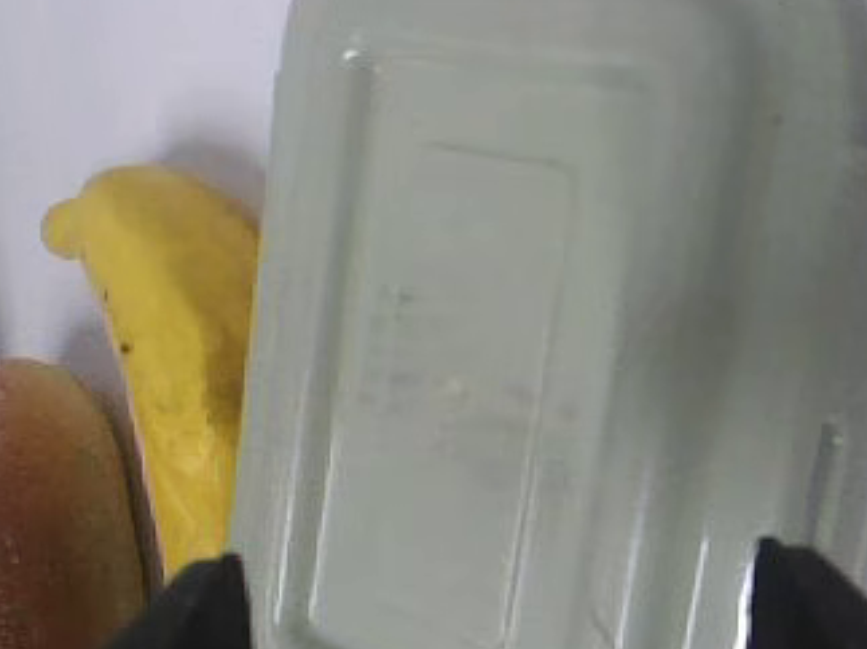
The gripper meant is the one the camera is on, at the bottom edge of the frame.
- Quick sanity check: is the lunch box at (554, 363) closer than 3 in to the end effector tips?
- Yes
